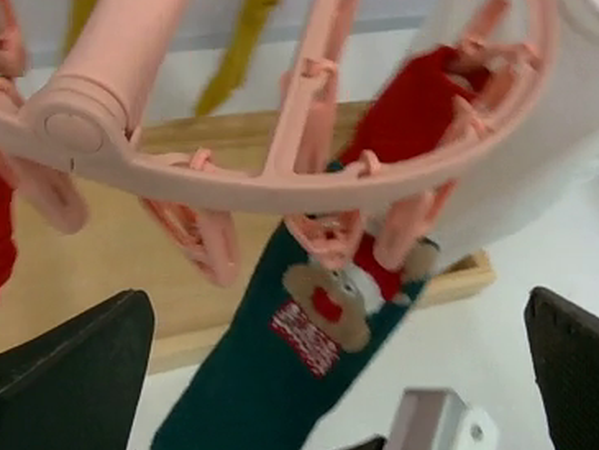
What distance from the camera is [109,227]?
0.63 m

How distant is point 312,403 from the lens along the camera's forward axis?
1.095 ft

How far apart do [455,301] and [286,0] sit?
42.0cm

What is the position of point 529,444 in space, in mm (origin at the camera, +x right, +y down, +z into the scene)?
(232, 222, 636)

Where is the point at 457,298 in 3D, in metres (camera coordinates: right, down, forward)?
(0.170, 0.079, 0.687)

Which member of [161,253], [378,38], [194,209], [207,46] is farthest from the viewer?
[378,38]

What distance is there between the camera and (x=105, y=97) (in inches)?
7.39

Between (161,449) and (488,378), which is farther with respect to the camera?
(488,378)

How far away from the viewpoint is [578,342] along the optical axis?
0.11 metres

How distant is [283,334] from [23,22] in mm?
521

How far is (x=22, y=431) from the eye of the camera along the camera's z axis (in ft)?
0.31

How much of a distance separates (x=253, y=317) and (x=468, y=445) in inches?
5.25

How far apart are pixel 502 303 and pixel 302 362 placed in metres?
0.44

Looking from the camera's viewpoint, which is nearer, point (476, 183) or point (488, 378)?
point (476, 183)

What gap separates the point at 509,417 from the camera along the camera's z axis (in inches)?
25.39

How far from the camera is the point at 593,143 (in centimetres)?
41.4

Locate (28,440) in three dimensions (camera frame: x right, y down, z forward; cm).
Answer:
(-4.0, 3.2, 9.6)

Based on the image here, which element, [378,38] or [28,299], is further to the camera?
[378,38]

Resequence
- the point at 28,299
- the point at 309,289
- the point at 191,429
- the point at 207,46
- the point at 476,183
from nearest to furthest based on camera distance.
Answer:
the point at 309,289
the point at 191,429
the point at 476,183
the point at 28,299
the point at 207,46

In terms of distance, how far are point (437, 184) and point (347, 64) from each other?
1.998 feet

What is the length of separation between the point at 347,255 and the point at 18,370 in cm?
18.1

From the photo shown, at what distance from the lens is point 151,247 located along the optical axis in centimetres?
63.6

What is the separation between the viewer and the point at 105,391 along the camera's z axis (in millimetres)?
124
